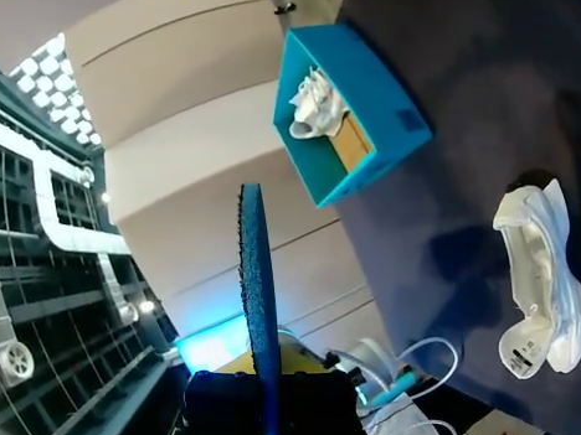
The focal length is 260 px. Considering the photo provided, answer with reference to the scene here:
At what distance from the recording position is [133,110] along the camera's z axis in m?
1.696

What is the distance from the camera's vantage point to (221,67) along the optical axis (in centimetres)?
186.4

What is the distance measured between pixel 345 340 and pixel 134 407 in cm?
570.9

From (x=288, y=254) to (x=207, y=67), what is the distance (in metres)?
1.669

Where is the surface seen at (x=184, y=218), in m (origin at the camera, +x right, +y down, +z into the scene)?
(-0.700, -0.003, 1.637)

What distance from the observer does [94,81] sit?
1433 mm

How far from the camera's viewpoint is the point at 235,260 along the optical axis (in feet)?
6.187

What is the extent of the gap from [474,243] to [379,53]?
1.295 ft

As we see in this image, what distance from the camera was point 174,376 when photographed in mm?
5973

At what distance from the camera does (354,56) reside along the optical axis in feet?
1.339

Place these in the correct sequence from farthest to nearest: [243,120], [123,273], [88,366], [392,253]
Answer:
[123,273], [88,366], [243,120], [392,253]

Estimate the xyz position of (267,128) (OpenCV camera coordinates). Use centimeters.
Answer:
(-15.5, -64.2, 179.4)

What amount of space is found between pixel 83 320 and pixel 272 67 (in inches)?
247.45

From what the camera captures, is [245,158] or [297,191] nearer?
[245,158]

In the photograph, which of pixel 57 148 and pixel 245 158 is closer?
pixel 245 158

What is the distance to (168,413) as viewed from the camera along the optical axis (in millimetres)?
5084

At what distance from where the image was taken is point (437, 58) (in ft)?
1.010
